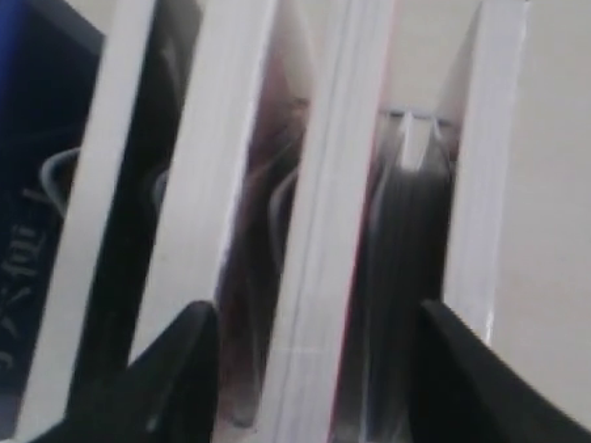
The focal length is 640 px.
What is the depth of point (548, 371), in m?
0.335
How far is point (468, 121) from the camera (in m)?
0.159
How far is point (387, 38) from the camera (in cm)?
16.8
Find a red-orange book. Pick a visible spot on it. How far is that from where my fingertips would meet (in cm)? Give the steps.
Where the fingertips would meet: at (318, 347), depth ≈ 12.0 cm
Red-orange book: at (343, 216), depth ≈ 15.7 cm
Ahead = object depth − fingertip depth = 15.7 − 12.0 = 3.7 cm
Right of the fingertips ≈ 0.6 cm
Down from the fingertips ≈ -2.2 cm
Distance = √(ahead² + right² + down²) = √(3.7² + 0.6² + (-2.2)²) = 4.3 cm
